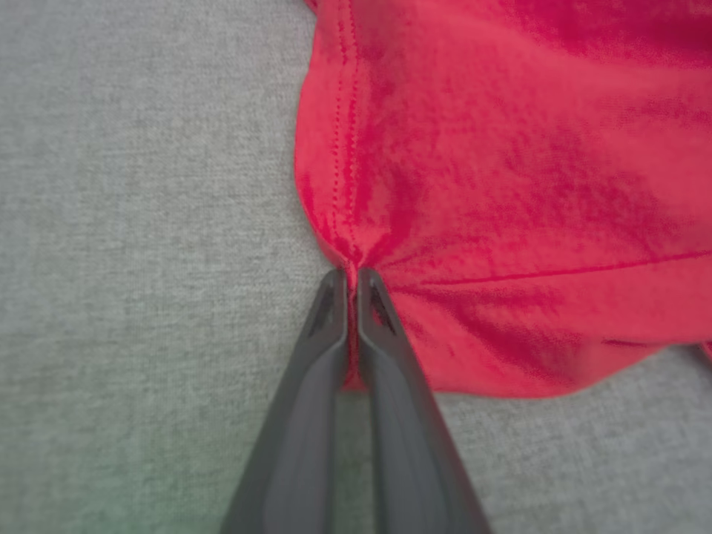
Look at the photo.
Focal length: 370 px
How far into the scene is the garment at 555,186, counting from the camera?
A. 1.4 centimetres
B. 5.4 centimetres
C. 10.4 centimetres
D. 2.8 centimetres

C

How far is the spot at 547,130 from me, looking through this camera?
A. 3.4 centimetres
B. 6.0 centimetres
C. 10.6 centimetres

C

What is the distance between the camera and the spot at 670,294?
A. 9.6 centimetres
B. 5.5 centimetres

A

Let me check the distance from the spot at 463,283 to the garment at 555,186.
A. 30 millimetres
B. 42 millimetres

B

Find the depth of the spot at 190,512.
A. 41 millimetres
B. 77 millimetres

B

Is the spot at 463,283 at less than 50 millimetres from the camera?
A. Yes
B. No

B

